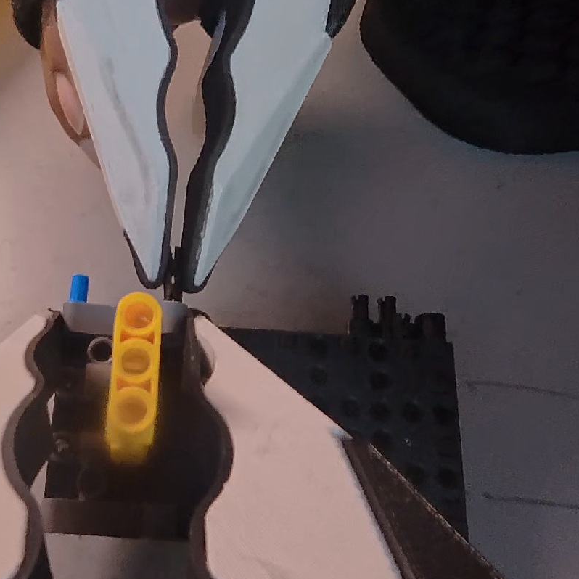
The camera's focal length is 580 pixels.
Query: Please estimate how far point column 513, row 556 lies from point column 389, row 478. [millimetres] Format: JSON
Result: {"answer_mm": 108}
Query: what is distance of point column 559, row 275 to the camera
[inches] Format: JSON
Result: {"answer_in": 9.4}
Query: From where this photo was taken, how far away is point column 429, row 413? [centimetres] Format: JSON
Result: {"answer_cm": 15.9}
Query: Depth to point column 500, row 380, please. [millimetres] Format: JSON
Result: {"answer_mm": 210}
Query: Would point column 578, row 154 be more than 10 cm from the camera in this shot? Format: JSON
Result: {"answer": true}
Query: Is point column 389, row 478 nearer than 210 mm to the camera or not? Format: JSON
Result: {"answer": true}
